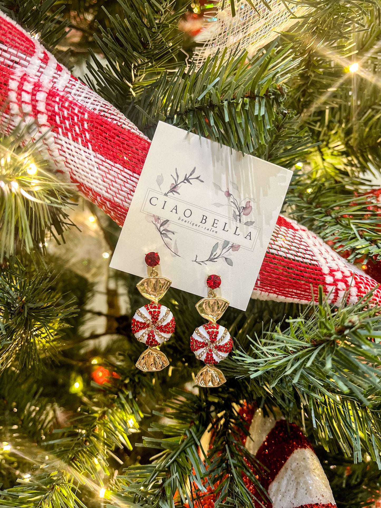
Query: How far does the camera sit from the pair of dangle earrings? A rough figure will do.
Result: About 7 inches.
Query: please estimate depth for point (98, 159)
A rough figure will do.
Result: About 7 inches.
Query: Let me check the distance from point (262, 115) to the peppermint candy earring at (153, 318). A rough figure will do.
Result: About 4 inches.
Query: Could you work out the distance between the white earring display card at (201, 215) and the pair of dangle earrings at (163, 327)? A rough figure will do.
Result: About 2 inches.
